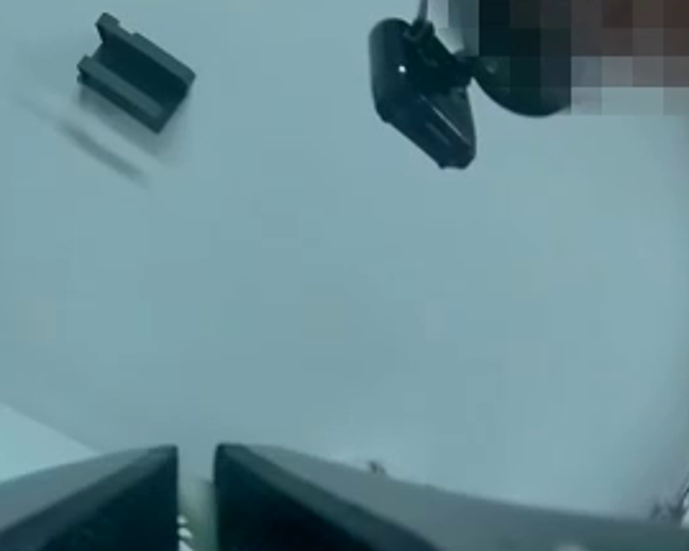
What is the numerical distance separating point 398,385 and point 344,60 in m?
0.699

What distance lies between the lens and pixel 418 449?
1.000m

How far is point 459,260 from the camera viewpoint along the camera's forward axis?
91.8 cm

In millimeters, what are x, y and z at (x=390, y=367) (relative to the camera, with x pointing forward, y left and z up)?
(893, -106, -203)

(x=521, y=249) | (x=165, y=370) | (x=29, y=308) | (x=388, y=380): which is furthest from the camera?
(x=521, y=249)

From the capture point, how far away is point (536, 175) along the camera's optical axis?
3.260ft

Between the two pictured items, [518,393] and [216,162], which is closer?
[216,162]

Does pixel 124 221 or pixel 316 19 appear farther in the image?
pixel 316 19

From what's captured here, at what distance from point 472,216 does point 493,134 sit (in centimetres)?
19.4

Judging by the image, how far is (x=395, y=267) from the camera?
84.2 centimetres

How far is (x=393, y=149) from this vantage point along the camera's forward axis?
787mm

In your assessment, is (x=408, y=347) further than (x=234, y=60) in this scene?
Yes

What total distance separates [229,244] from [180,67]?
12.43 inches

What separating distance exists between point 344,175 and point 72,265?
533 mm

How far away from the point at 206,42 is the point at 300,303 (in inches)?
20.43

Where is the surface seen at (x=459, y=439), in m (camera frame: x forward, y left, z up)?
(1.060, -0.326, -0.432)

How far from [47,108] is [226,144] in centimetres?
32.4

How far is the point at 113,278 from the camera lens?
586mm

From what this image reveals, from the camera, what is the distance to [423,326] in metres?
0.910

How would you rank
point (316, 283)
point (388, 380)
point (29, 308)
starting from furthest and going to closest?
point (388, 380), point (316, 283), point (29, 308)

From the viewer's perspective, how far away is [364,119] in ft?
2.448

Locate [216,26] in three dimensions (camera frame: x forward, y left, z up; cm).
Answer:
(58.3, 19.5, 44.3)

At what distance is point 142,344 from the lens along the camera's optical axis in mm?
633
